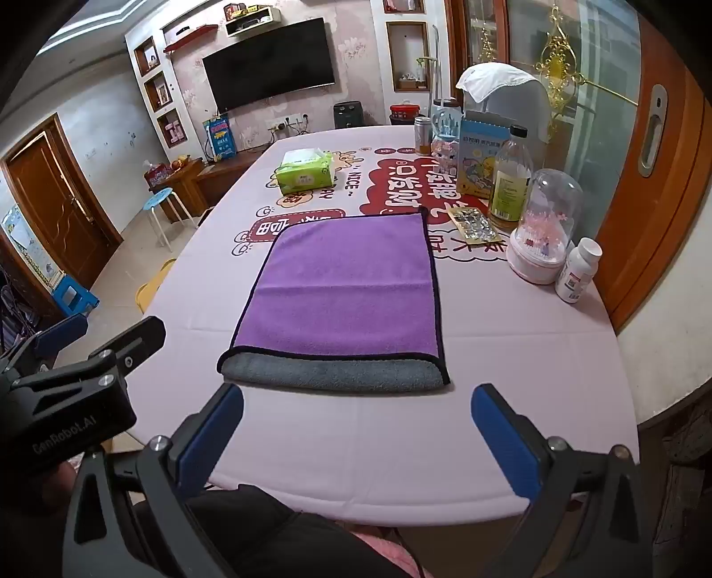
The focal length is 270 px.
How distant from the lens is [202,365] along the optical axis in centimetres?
36.2

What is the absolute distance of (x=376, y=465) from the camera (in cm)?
25.8

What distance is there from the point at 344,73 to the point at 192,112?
152.1cm

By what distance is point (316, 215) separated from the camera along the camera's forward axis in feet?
1.81

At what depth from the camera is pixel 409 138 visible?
0.81m

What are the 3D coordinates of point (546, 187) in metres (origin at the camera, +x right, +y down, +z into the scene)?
(0.265, -0.166, 0.288)

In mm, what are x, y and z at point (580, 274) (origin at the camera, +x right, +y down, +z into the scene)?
(323, -46, 294)

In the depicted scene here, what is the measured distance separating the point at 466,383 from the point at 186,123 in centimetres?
302.2

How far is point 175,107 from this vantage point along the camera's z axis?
5.402 feet

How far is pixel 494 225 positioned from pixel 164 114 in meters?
3.04

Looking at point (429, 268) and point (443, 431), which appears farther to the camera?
point (429, 268)

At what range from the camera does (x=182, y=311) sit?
43.8 cm

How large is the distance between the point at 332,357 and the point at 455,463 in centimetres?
19.4

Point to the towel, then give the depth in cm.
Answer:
(347, 289), 40.7 cm

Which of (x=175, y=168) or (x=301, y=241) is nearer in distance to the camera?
(x=301, y=241)

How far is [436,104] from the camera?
2.252 feet

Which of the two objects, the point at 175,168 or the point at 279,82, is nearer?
the point at 279,82

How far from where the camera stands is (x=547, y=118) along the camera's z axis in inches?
16.68
